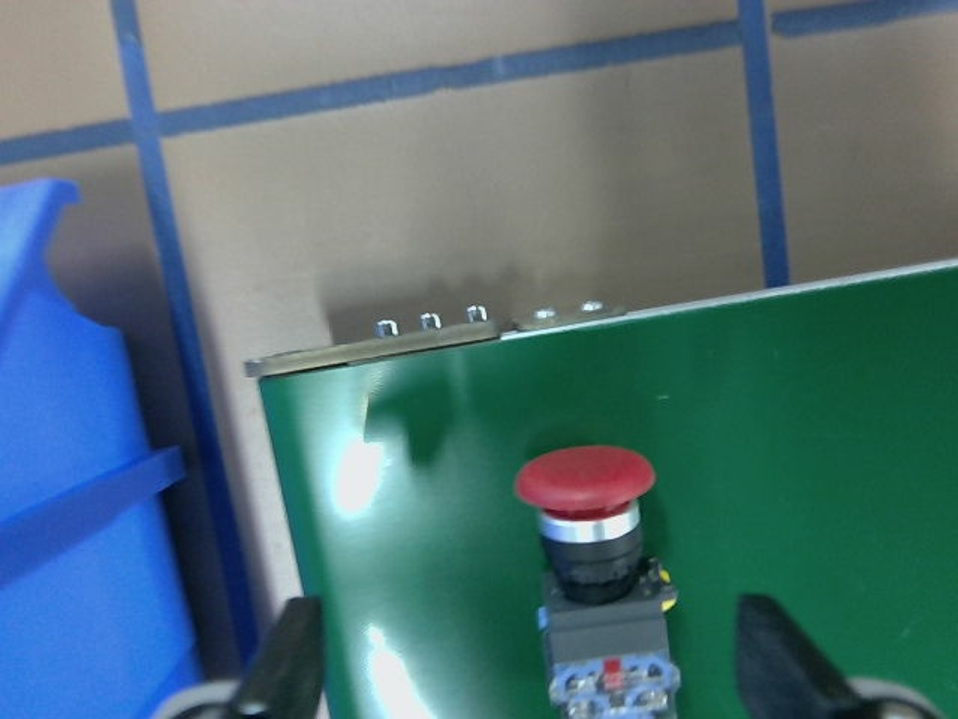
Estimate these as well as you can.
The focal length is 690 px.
Starting from the current fingertip position, how should the arm move in the gripper frame to reach the red button @ (577,483)? 1.6cm right, 1.5cm up and 5.3cm forward, gripper frame.
